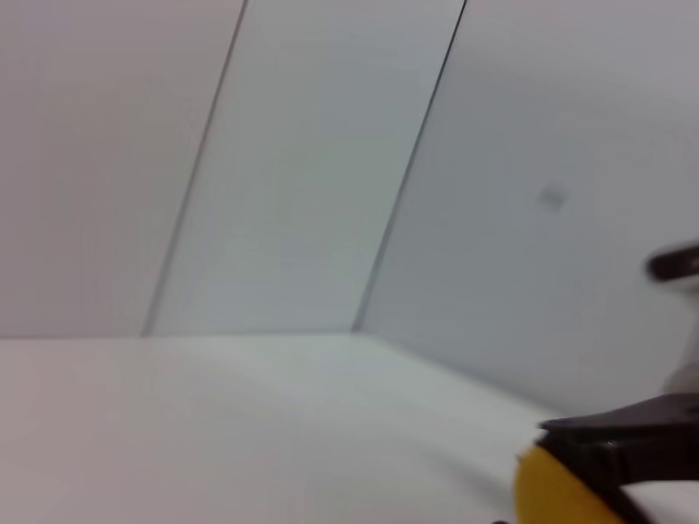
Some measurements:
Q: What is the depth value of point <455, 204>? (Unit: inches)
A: 36.2 inches
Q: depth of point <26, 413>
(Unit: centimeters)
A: 42.4 centimeters
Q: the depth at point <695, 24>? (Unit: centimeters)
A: 82.5 centimeters
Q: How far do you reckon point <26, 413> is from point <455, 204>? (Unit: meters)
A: 0.635 meters
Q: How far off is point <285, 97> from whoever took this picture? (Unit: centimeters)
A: 67.0 centimeters
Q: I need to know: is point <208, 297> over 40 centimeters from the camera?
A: yes
